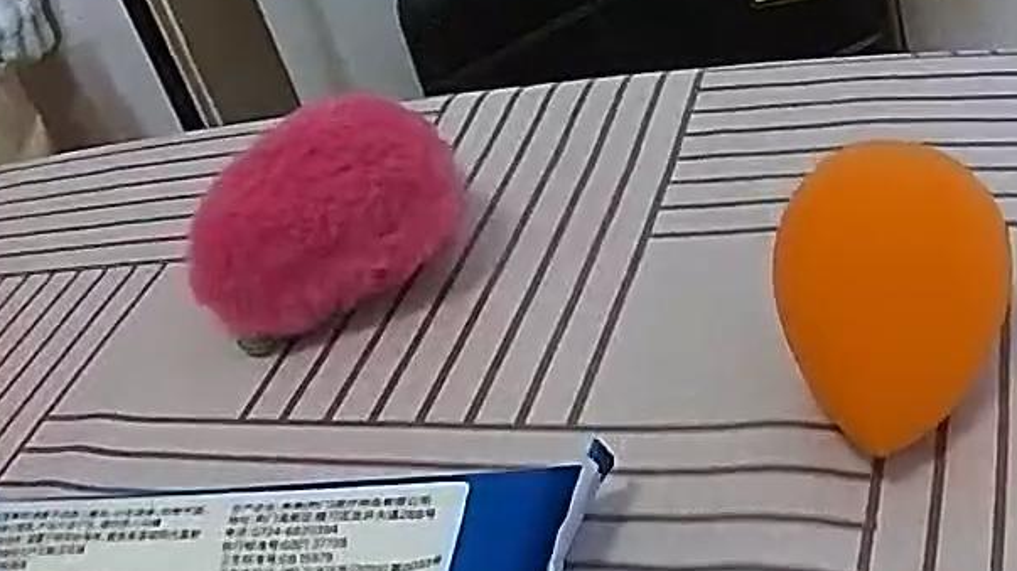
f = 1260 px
Q: Which direction, left or right, would a camera pan that heads toward the sponge at [894, 251]?
A: right
Q: In image terms, which way, left or right, should the gripper shift to go from the plush at [349, 189] over to the sponge at [894, 251]?
A: right
